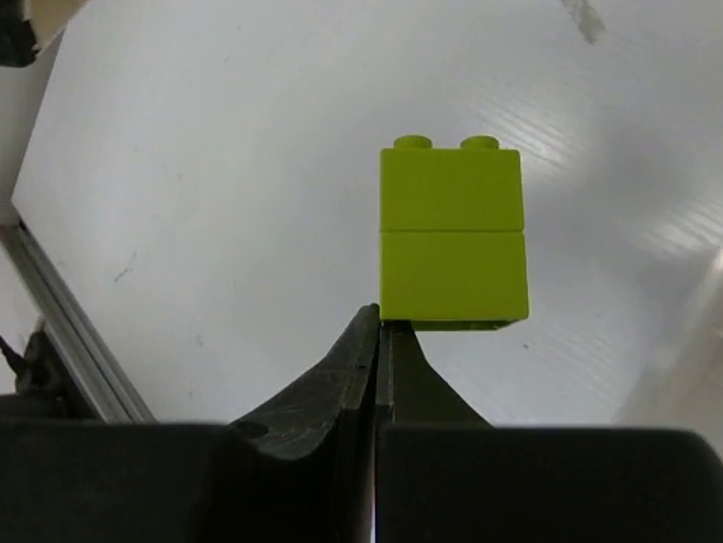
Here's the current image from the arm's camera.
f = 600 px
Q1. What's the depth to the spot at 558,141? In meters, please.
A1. 0.275 m

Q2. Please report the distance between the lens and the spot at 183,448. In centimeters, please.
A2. 3.4 cm

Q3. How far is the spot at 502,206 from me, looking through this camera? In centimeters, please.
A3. 12.6 cm

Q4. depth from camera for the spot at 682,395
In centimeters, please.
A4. 23.3 cm

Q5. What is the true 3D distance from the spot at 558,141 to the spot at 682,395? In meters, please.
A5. 0.126 m

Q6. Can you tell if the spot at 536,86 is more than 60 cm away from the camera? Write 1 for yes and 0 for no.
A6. 0

